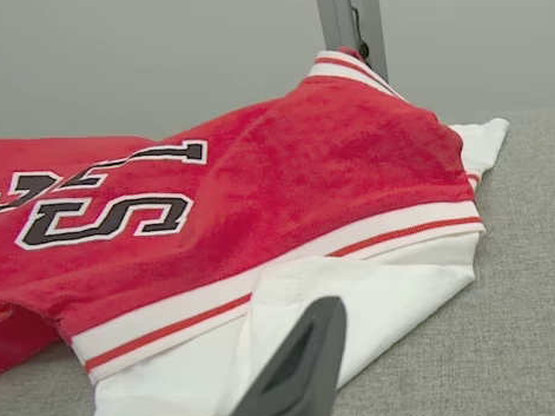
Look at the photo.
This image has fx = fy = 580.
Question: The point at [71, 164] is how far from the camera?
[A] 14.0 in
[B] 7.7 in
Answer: [A]

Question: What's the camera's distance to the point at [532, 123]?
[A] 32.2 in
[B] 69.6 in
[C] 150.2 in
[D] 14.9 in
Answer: [D]

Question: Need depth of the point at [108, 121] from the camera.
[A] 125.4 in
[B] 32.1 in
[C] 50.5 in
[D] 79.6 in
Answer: [B]

